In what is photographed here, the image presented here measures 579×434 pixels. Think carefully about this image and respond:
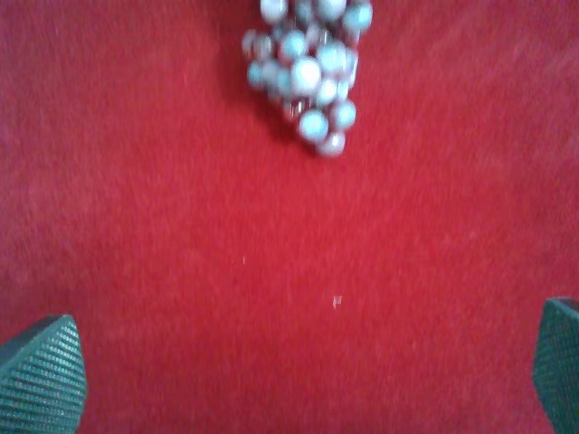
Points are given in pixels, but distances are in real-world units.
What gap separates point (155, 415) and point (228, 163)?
16.7 centimetres

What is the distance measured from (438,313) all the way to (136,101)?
24.6cm

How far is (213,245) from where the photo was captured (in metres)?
0.363

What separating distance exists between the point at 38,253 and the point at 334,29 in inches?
9.22

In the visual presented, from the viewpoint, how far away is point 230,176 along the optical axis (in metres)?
0.371

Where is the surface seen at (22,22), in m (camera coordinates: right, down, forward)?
(-0.187, -0.136, 0.386)

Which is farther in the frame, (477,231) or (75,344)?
(477,231)

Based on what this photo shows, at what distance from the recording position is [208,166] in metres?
0.371

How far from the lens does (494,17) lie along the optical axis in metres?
0.393

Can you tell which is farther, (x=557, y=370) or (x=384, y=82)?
(x=384, y=82)

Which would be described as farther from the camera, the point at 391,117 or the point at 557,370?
the point at 391,117

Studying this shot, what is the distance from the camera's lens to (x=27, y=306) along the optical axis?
35.5 cm

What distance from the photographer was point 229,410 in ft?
1.137

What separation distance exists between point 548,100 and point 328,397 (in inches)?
9.82

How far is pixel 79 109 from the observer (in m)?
0.377

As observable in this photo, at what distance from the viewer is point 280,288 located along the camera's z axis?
1.177 feet

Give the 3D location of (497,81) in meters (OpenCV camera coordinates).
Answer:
(0.142, -0.094, 0.385)

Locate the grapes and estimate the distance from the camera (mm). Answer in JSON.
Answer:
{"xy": [308, 68], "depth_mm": 306}
